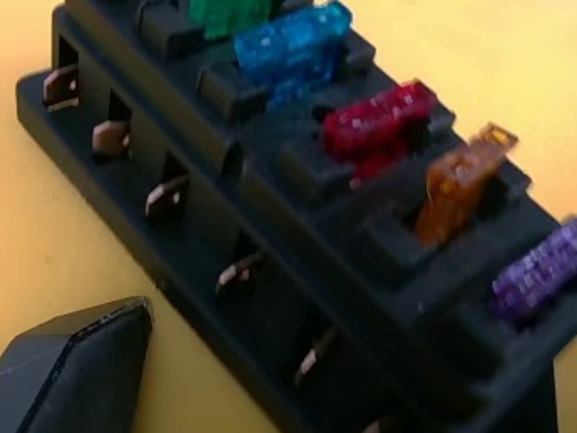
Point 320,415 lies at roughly 87 millimeters from the camera.
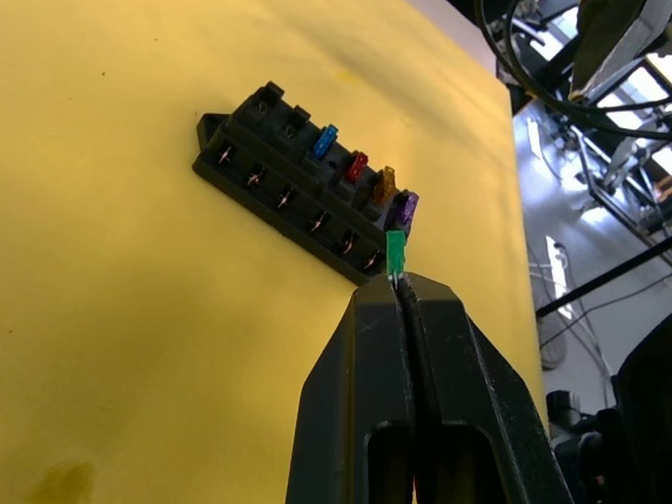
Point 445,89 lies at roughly 403 millimeters from the camera.
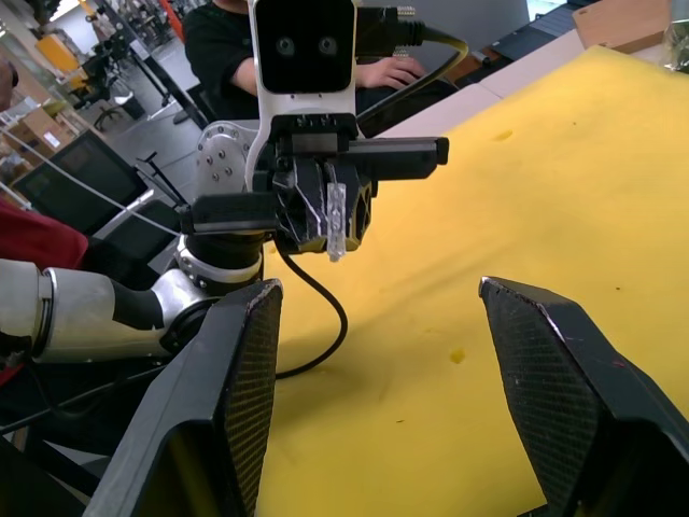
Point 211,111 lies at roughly 1010 millimeters from the camera.
